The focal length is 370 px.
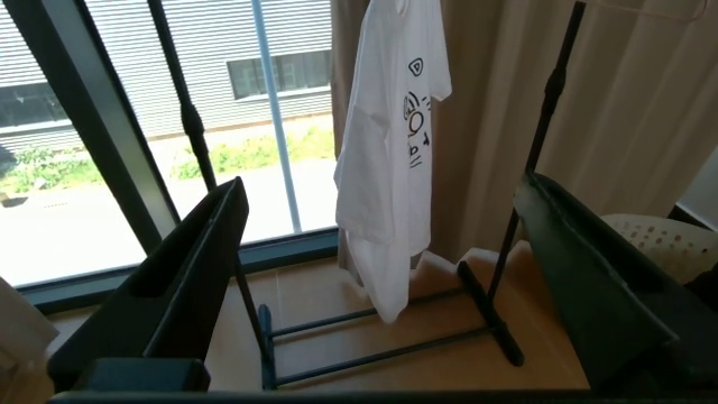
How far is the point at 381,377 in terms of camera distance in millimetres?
1063

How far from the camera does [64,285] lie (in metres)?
1.347

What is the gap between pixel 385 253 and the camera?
29.55 inches

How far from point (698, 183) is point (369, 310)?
1333 mm

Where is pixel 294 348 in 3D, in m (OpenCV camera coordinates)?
(-0.178, 0.459, 1.134)

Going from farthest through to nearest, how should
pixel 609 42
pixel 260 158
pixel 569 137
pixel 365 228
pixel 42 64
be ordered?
pixel 260 158 > pixel 569 137 > pixel 609 42 > pixel 42 64 > pixel 365 228

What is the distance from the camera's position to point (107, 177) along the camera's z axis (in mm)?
973

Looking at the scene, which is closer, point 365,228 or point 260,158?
point 365,228

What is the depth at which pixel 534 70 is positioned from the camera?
96.1cm

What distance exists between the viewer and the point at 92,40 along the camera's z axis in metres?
0.889

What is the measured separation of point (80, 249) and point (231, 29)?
3.269 ft

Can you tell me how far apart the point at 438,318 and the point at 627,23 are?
0.967m

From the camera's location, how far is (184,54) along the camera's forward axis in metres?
1.069

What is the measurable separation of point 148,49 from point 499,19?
88.2cm

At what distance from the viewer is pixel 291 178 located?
55.68 inches

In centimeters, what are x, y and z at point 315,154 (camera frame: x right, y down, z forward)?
(-13.5, -16.8, 137.1)

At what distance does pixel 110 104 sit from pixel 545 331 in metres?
1.403

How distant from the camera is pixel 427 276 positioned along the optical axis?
132.7cm

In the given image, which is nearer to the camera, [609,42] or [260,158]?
[609,42]

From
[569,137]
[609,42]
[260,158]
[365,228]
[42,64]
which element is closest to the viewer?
[365,228]

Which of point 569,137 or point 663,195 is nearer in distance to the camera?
point 569,137

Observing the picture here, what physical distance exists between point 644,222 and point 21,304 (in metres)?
1.879

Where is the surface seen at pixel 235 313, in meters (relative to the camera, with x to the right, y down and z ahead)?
(-0.392, 0.382, 1.233)
